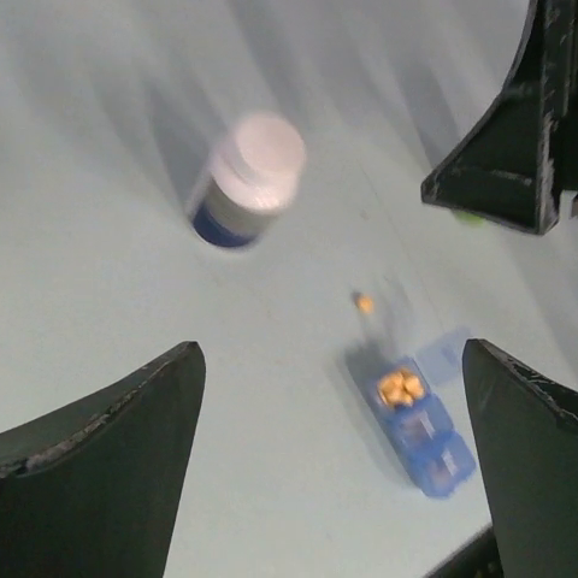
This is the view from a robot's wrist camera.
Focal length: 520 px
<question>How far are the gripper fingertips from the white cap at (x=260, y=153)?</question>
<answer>around 0.148m</answer>
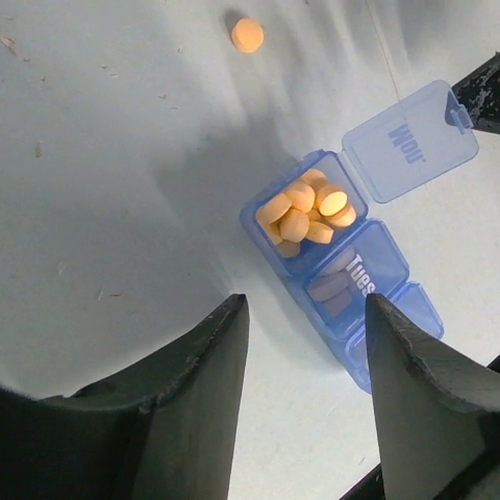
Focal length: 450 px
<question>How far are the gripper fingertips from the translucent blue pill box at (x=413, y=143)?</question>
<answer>around 0.066m</answer>
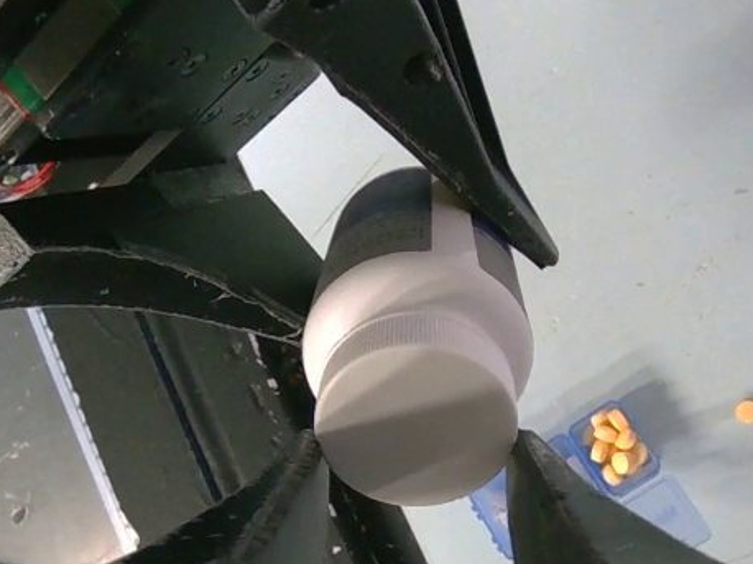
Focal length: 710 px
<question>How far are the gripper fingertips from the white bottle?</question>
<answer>around 0.030m</answer>
